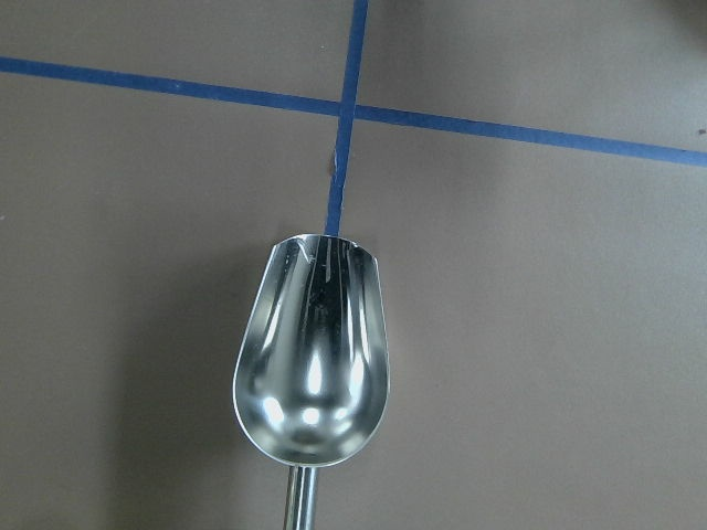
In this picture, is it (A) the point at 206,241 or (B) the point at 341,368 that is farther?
(A) the point at 206,241

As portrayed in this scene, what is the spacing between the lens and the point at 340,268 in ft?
1.127

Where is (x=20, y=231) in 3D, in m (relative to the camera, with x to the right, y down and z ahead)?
(-0.228, -0.022, 0.347)

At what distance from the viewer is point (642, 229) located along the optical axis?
0.370 meters

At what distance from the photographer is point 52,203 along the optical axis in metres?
0.349

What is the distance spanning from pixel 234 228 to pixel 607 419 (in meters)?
0.300

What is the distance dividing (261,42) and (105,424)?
0.285 m

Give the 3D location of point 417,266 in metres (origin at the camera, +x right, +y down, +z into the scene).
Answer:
(0.044, 0.002, 0.362)

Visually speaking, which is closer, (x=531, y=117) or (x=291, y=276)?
(x=291, y=276)

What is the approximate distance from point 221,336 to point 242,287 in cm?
3.7

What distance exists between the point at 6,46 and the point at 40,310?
0.182m

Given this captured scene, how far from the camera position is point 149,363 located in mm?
352

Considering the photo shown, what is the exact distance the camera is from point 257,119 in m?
0.356

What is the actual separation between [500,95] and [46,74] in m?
0.315

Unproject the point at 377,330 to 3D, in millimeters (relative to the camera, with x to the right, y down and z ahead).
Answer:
(15, 44, 337)

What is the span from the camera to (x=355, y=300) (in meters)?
0.340

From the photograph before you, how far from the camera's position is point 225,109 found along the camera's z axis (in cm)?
35.4

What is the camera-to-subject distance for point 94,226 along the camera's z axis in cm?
35.0

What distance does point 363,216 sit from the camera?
0.360 m

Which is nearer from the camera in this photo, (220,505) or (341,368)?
(341,368)

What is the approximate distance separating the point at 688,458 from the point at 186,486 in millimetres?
363
